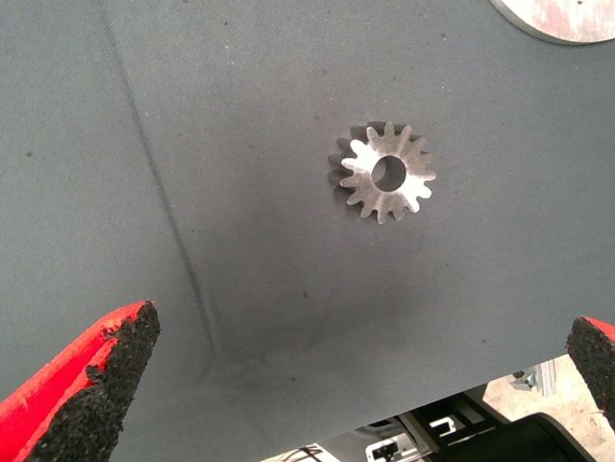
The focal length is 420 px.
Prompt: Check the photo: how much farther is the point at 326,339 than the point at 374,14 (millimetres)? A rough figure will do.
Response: 30

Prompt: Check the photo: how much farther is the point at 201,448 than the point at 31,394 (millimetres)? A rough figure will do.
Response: 132

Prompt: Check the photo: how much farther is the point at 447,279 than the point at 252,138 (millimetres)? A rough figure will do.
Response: 31

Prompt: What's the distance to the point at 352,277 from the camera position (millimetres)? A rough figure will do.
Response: 196

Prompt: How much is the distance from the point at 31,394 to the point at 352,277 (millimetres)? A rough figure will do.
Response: 143

